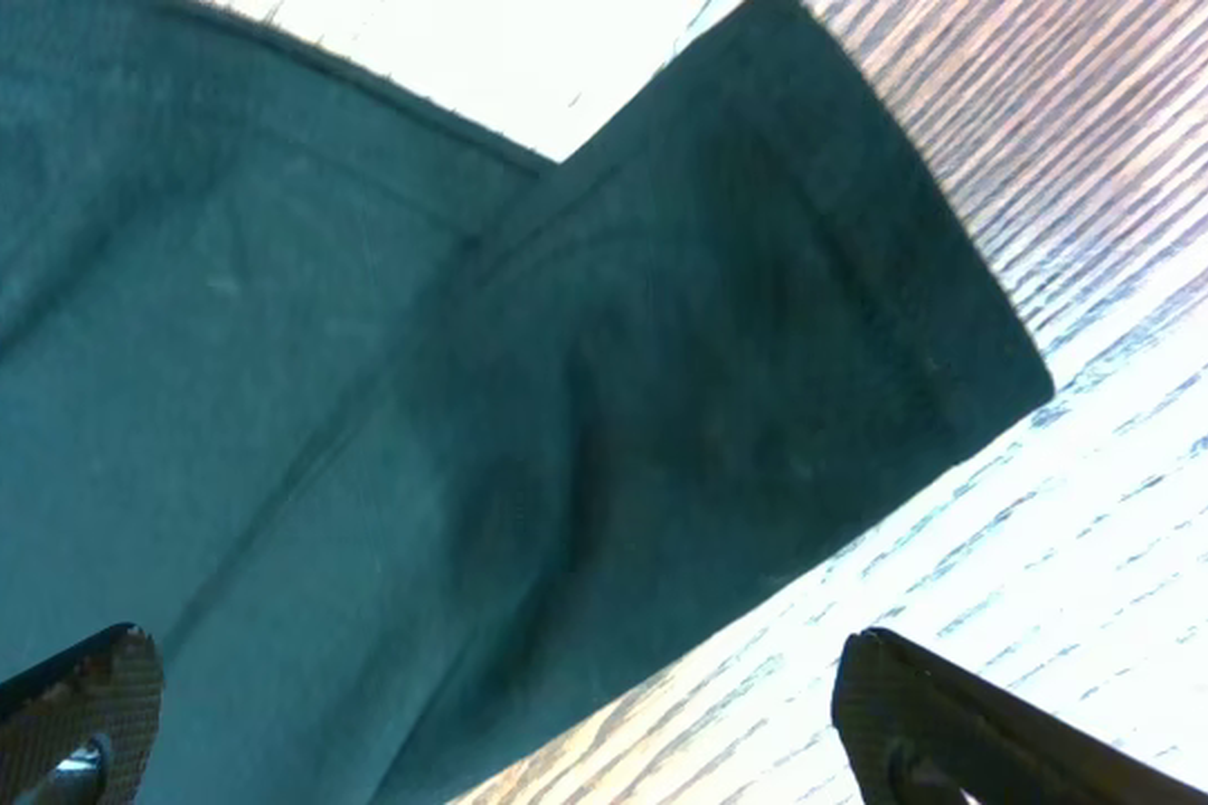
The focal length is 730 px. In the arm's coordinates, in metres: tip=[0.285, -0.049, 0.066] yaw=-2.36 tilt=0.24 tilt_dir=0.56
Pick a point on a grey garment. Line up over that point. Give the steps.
Grey garment: pixel (327, 390)
Where the gripper would land: (577, 434)
Gap right in the image ≈ -0.062 m
Gap up in the image ≈ 0.004 m
Image right, in the arm's axes = (cos(yaw), sin(yaw)) = (cos(-2.36), sin(-2.36)) = (-0.710, -0.704)
Image up, in the arm's axes = (-sin(yaw), cos(yaw)) = (0.704, -0.710)
Move = gap right * image right + gap up * image up = -0.062 * (-0.710, -0.704) + 0.004 * (0.704, -0.710) = (0.047, 0.041) m
Target = tip + move = (0.285, -0.049) + (0.047, 0.041) = (0.332, -0.008) m
Length of the move = sqrt(0.047^2 + 0.041^2) = 0.062 m
Lined up before the move (within 0.02 m)? 0.062 >= 0.02, so no
